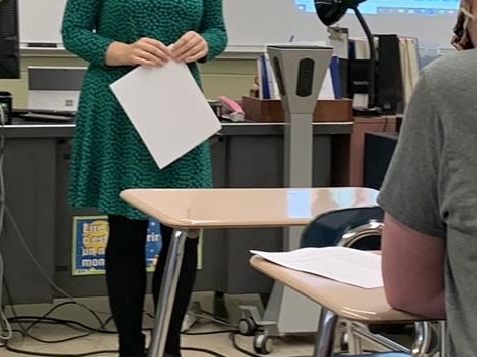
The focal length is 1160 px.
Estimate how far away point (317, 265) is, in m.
1.895
